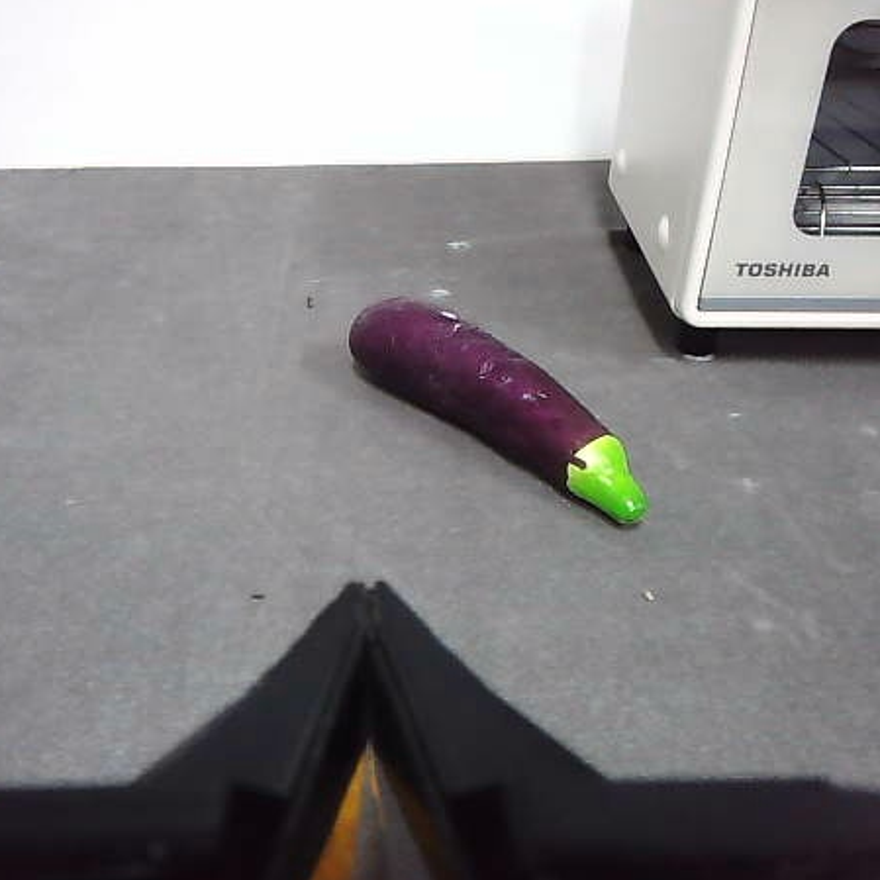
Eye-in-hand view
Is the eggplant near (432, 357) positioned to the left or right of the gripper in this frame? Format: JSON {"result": "right"}
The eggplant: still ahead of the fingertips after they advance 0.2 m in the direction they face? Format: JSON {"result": true}
